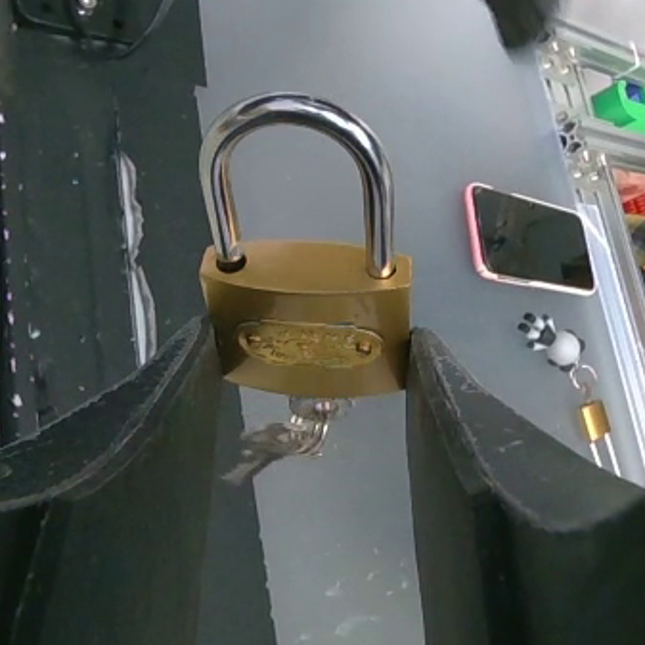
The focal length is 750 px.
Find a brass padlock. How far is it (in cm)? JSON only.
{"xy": [311, 316], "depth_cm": 13.2}
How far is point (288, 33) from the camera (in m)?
0.522
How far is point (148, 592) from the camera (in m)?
0.085
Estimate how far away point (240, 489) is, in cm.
39.2
